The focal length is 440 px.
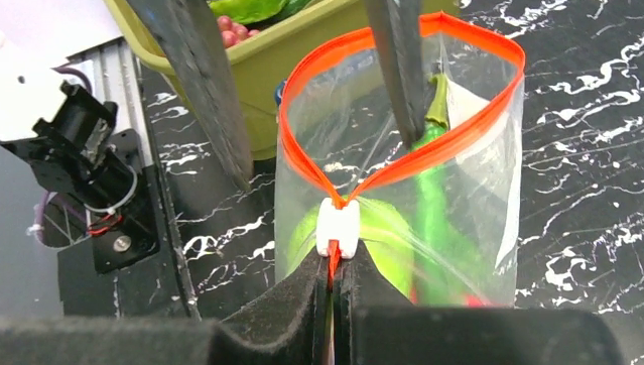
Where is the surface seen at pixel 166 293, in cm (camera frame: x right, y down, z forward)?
(-15.6, 11.4, 45.6)

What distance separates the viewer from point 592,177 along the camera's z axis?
1.376ft

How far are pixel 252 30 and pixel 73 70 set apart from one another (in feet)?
1.02

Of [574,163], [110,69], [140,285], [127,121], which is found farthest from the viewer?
[110,69]

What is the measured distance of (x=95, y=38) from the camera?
0.72 metres

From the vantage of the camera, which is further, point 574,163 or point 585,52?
point 585,52

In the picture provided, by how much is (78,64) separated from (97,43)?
0.142ft

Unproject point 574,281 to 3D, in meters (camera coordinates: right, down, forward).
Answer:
(0.226, 0.089, 0.368)

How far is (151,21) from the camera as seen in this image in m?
0.11

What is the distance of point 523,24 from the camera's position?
0.56 metres

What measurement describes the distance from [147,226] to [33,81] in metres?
0.18

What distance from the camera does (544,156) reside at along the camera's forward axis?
44.4 centimetres

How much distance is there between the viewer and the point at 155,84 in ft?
2.13

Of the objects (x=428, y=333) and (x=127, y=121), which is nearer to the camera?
(x=428, y=333)

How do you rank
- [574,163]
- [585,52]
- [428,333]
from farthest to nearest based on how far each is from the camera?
[585,52] → [574,163] → [428,333]

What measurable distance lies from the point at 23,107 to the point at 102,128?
0.07 meters

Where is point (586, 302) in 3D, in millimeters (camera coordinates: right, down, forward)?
(230, 105, 356)

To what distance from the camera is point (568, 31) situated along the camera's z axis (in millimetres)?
537

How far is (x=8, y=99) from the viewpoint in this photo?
38.4cm

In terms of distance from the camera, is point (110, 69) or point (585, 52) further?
point (110, 69)

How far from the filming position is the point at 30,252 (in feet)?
1.72

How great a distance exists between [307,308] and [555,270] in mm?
365

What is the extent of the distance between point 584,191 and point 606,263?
78mm
